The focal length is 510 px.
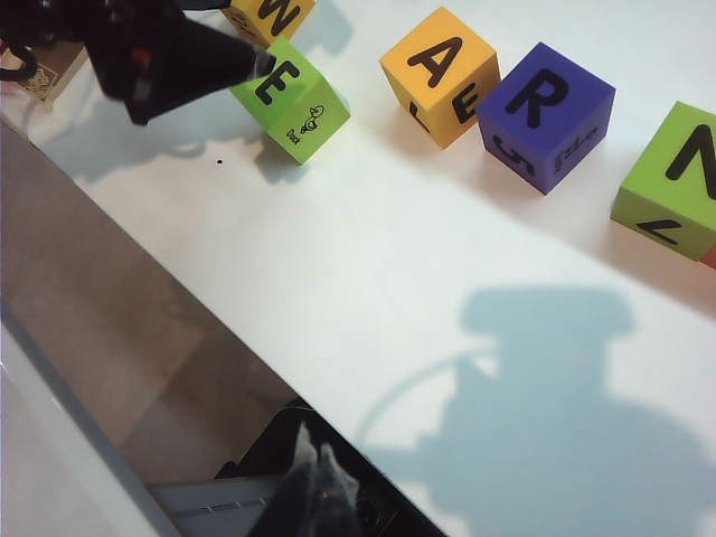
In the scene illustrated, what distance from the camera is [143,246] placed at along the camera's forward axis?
0.407m

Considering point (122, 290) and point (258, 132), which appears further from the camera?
point (122, 290)

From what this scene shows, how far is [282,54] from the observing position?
33.7 centimetres

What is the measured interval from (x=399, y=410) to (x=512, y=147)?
0.167m

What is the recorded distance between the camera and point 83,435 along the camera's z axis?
15.21 inches

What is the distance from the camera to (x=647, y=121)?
299 millimetres

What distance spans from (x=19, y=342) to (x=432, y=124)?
1.244ft

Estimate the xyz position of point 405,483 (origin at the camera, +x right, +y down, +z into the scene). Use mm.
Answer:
(24, 127, 298)

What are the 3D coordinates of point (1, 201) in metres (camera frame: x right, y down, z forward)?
(-1.298, -0.232, 1.824)

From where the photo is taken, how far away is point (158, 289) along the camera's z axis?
4.893 feet

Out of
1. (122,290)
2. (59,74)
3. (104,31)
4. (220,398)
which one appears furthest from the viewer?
(122,290)

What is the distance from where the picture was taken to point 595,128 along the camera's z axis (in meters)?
0.282

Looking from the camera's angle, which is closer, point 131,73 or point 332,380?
point 131,73

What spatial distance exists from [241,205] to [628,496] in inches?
12.06

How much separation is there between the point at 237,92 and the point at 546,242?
220 millimetres

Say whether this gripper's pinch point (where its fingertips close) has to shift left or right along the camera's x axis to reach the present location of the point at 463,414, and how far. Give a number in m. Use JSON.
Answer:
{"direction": "right", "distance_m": 0.066}

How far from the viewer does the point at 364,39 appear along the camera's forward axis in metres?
0.381

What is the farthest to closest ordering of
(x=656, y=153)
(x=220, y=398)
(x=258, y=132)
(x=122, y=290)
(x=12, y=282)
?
(x=12, y=282)
(x=122, y=290)
(x=220, y=398)
(x=258, y=132)
(x=656, y=153)

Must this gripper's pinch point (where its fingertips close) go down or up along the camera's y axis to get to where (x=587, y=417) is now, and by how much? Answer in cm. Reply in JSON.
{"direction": "down", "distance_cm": 4.4}

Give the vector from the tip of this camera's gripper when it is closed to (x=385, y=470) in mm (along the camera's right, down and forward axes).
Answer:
(21, 84, 208)

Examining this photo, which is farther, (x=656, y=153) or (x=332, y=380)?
(x=332, y=380)

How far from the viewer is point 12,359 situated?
0.429m

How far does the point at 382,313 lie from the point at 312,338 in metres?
0.051

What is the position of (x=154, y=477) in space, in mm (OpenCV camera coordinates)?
(-557, 559, 1359)

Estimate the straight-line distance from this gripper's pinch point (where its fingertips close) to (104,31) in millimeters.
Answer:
198

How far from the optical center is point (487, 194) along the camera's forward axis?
1.055 ft

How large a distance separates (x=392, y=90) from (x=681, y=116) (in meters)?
0.171
